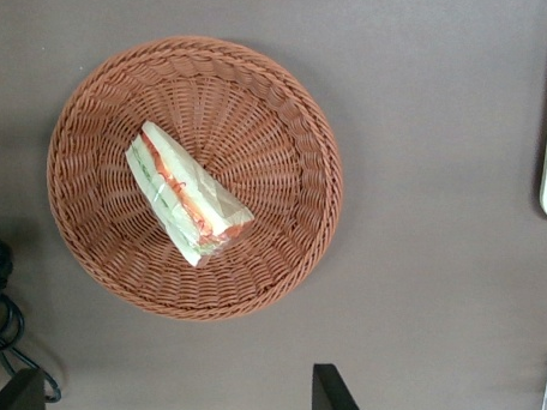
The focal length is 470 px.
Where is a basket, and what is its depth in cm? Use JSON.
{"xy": [278, 112], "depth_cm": 47.0}
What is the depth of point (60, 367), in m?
0.594
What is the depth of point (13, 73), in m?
0.485
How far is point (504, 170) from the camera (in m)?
0.501
